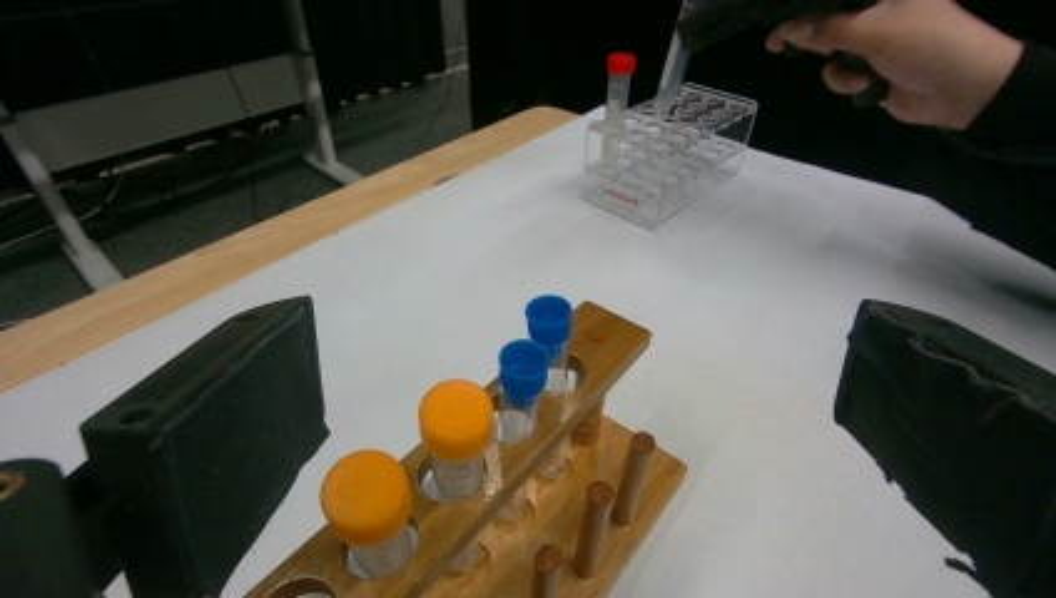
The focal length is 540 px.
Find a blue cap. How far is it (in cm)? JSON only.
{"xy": [521, 355], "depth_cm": 17.4}
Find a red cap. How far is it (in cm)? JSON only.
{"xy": [621, 58], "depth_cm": 42.1}
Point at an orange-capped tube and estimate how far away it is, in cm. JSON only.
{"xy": [364, 497], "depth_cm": 12.9}
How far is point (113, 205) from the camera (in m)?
1.678
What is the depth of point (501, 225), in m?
0.464
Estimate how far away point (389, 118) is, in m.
2.296
